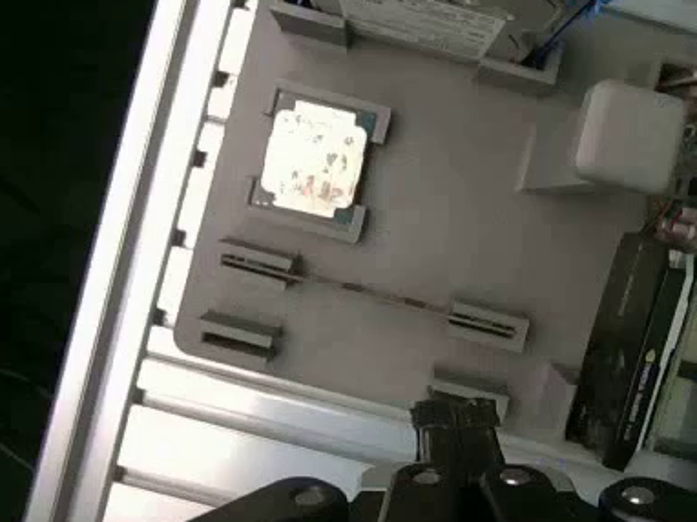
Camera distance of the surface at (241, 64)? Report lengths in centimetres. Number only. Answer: 34.8
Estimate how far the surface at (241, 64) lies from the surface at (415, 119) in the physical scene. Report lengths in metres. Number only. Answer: 0.088
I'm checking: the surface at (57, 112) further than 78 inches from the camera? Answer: No
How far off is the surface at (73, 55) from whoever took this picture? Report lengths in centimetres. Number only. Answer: 117.6
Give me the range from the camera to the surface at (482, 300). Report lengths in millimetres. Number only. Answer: 352
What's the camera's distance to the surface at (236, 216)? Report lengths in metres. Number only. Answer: 0.359
